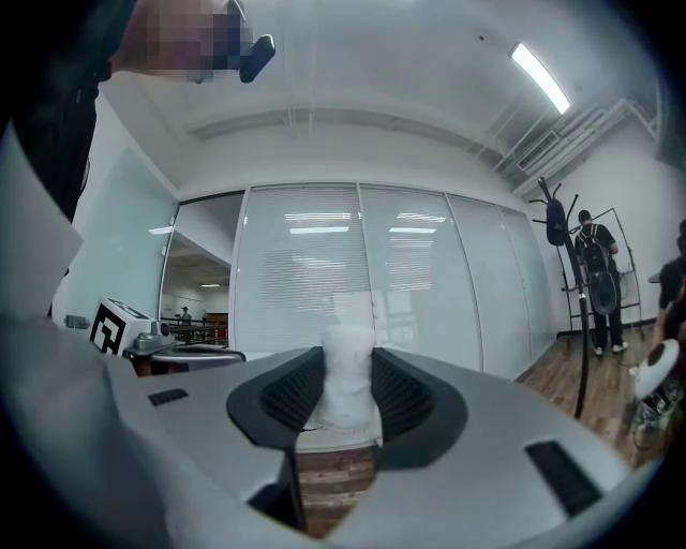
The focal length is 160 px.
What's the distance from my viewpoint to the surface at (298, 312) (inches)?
Close to 45.4 in.
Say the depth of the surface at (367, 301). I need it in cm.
122.4 cm, roughly.
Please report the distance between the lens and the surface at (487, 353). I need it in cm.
Close to 118.9 cm.
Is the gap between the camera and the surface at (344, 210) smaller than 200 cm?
Yes.
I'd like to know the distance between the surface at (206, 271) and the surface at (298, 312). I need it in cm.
About 510.1 cm, straight-line.
